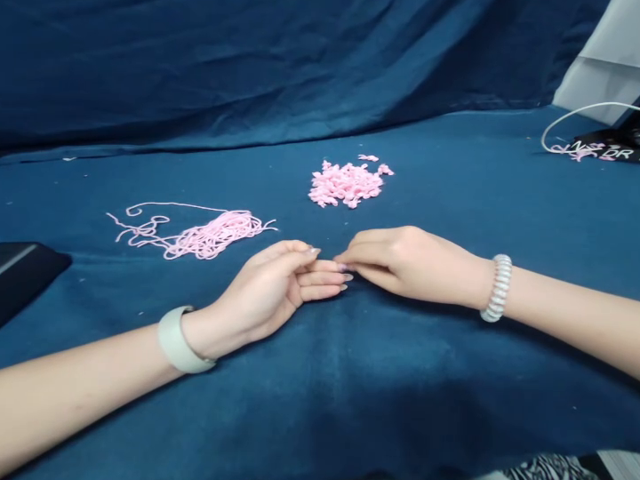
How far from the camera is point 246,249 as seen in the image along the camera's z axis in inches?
13.96

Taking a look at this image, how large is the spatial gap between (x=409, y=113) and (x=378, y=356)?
1.979 feet

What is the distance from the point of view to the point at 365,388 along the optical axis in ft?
0.719

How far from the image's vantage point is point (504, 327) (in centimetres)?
23.6

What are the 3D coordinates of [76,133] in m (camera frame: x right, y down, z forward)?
(-0.544, -0.322, 0.648)

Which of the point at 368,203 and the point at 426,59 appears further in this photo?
the point at 426,59

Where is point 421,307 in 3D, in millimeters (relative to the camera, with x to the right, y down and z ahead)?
(93, 79, 258)

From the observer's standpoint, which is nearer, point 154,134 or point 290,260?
point 290,260

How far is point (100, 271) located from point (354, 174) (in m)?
0.358

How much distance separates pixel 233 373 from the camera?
0.810 ft

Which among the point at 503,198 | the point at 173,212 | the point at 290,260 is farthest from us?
the point at 173,212

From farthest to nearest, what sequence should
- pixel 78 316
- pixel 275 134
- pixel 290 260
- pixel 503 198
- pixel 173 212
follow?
pixel 275 134 > pixel 173 212 > pixel 503 198 > pixel 78 316 > pixel 290 260

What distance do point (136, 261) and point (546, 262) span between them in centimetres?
46.3

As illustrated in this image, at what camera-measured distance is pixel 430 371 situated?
0.221 metres

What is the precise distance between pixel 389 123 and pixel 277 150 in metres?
0.259

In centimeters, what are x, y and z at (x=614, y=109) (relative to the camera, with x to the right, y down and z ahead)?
(55.9, -32.7, 44.4)

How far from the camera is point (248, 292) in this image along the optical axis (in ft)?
0.737

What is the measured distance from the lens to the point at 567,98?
511 millimetres

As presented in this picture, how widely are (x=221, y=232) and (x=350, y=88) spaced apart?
0.440m

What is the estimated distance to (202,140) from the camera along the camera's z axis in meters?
0.598

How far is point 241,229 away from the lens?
37.0 centimetres

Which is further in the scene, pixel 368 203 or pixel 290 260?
pixel 368 203

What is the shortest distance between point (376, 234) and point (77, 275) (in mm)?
352
